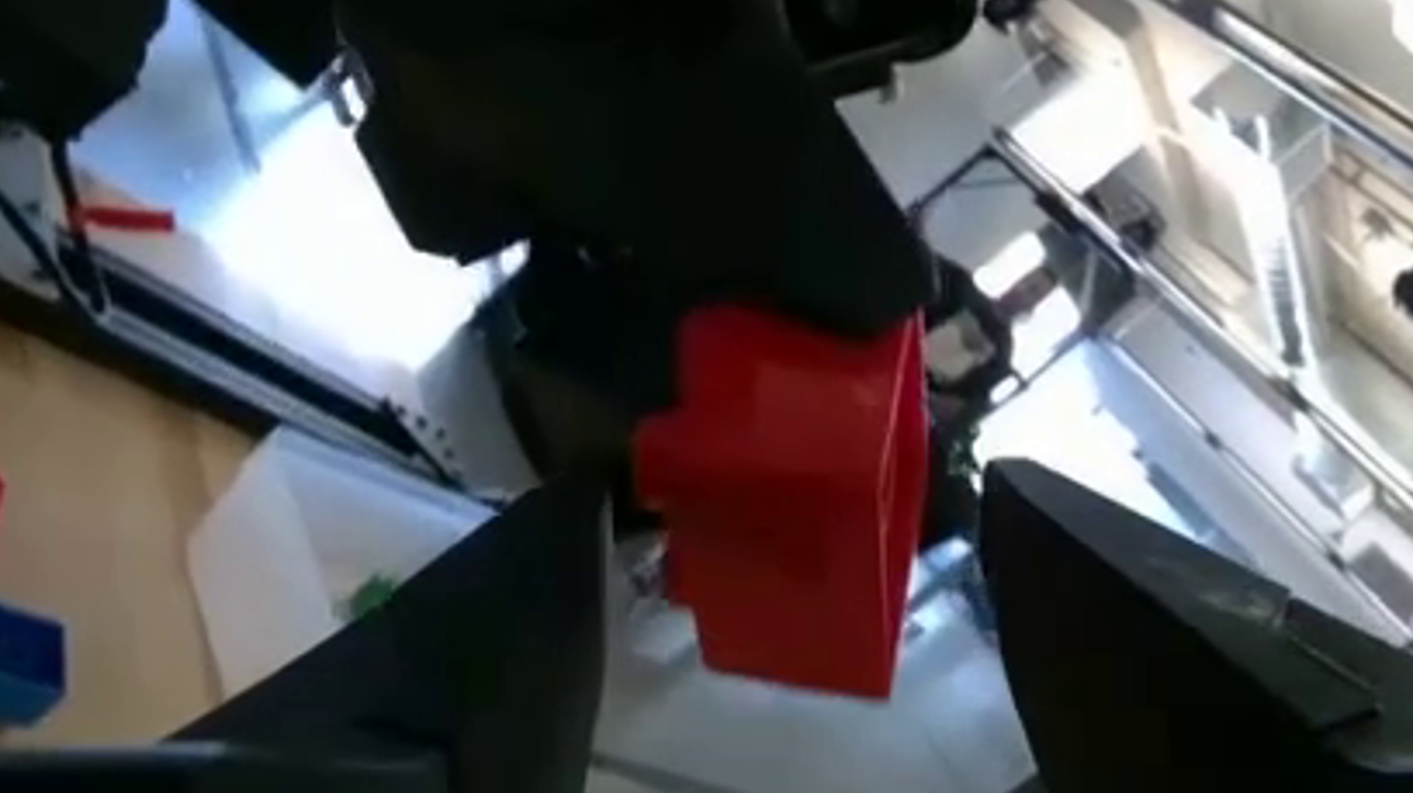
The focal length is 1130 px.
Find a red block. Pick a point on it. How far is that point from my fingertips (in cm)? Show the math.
Where the fingertips would meet: pixel (824, 518), depth ~ 10.9 cm
Red block: pixel (780, 458), depth ~ 10.4 cm
Ahead = object depth - fingertip depth = 10.4 - 10.9 = -0.5 cm
Right of the fingertips ~ -0.5 cm
Down from the fingertips ~ -0.6 cm
Straight-line distance = sqrt(ahead**2 + right**2 + down**2) = sqrt((-0.5)**2 + (-0.5)**2 + (-0.6)**2) = 0.9 cm
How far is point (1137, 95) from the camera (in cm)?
477.0
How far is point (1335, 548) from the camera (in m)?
4.711
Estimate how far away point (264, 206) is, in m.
3.053
